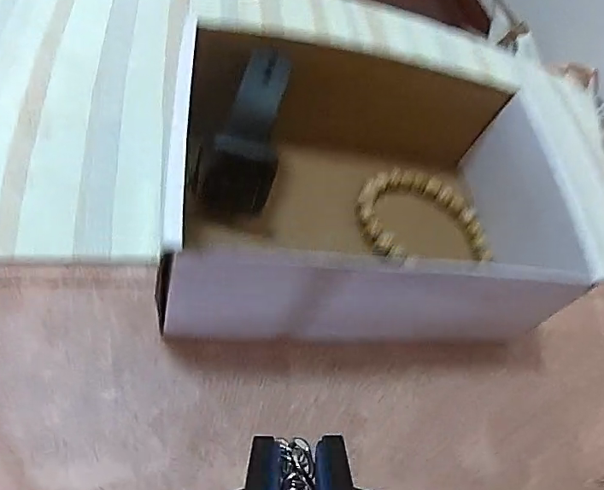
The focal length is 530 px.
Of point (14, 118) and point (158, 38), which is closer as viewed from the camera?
point (14, 118)

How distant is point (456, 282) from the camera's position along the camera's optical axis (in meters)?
0.189

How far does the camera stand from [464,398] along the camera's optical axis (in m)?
0.237

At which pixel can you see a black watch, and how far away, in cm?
(243, 145), 21.4 cm

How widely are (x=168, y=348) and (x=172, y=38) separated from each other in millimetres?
205

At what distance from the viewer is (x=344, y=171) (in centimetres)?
28.6

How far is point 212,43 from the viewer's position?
0.225 metres

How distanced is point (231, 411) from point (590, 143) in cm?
38.1

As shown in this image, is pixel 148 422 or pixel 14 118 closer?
pixel 148 422

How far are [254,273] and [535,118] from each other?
18.1cm

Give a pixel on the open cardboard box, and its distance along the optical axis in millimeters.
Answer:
[376, 307], 204 millimeters

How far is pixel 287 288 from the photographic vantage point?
18.1 centimetres

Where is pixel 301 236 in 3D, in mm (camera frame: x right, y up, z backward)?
(0, 4, -255)

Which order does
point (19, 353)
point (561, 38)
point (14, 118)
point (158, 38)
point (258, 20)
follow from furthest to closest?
point (561, 38), point (258, 20), point (158, 38), point (14, 118), point (19, 353)

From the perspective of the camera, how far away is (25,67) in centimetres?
26.9

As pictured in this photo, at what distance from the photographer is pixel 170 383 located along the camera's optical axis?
202mm

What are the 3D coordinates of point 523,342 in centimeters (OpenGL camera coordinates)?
(12.1, -5.1, -26.6)

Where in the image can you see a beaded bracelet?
[419, 222]

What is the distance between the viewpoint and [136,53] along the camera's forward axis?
0.972ft

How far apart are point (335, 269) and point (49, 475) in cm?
13.2

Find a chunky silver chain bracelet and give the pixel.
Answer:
[295,480]
